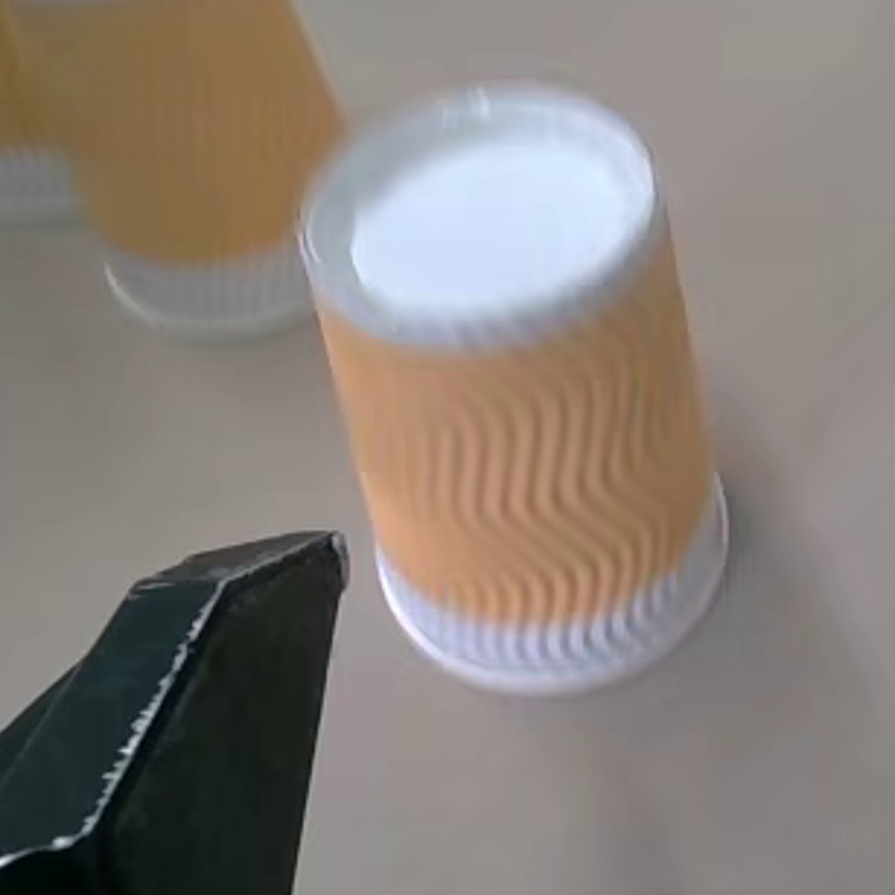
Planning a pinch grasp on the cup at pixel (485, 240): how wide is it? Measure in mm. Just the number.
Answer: 57
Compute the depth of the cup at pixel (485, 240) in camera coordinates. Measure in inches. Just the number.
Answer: 6.6
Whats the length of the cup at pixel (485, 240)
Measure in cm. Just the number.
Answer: 10.4
